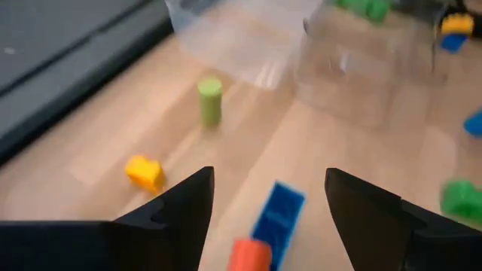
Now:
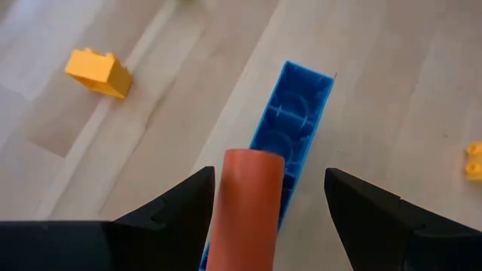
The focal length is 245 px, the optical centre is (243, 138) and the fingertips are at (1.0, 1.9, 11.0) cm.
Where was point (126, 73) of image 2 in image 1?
[163, 175]
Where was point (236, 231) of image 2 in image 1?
out of view
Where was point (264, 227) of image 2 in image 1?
out of view
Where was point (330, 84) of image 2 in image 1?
[304, 199]
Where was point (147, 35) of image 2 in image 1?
[180, 148]
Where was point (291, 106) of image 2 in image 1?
[278, 212]
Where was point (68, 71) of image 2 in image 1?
[126, 171]
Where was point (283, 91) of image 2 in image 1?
[273, 202]
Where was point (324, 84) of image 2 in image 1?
[300, 199]
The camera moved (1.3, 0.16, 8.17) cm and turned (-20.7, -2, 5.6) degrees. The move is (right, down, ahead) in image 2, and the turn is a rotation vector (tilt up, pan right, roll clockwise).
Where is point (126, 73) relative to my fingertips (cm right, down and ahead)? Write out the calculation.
Match in image 1: (163, 175)
Lens distortion: small
Corrected for the turn = (163, 175) rotated by (20.7, 2, -5.6) degrees = (172, 93)
Shift in x = 172 - 126 = 46 px
Pixels from centre = 172 - 243 = -71 px
Depth = (focal length * move right - pixels from centre * move ahead) / shift = (245 * 1.3 - (-71) * 8.17) / 46 = (318.5 - (-580.07)) / 46 = 898.57 / 46 = 19.5 cm
Right of the camera = (x - centre x) * depth / focal length = (126 - 243) * 19.5 / 245 = -9.3 cm
Down from the camera = (y - centre y) * depth / focal length = (73 - 138) * 19.5 / 245 = -5.2 cm
From the fingertips = (right, down, depth) - fingertips = (-9.3, -5.2, 19.5) - (1.0, 1.9, 11.0) = (-10.3, -7.1, 8.5) cm
Would closing now pinch that exact spot? no
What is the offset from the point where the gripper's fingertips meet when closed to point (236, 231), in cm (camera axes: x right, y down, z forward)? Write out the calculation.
Match in image 1: out of view, so can't triangulate
Depth by eye ~ 10.4 cm
Right of the camera = (x - centre x) * depth / focal length = (236 - 243) * 10.4 / 245 = -0.3 cm
Down from the camera = (y - centre y) * depth / focal length = (231 - 138) * 10.4 / 245 = 3.9 cm
From the fingertips = (right, down, depth) - fingertips = (-0.3, 3.9, 10.4) - (1.0, 1.9, 11.0) = (-1.3, 2.0, -0.6) cm
Would closing now pinch that exact spot? maybe
